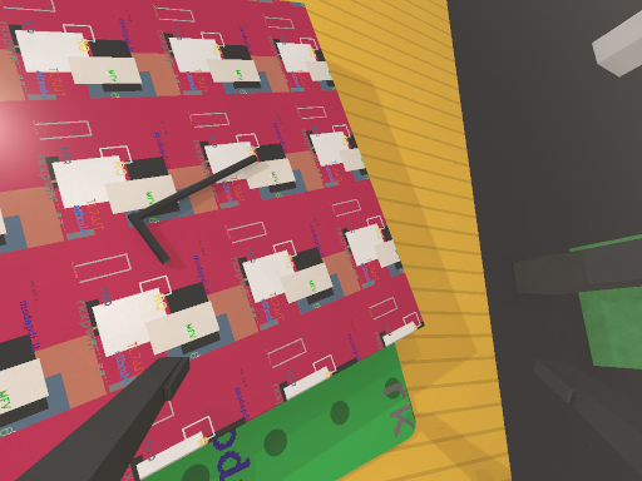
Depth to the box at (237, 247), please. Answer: Somewhere near 0.149 metres.
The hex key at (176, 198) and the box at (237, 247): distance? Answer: About 0.033 metres apart.
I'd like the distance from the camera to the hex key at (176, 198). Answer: Estimated at 0.140 metres.
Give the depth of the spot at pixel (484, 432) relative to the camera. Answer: Around 0.224 metres.
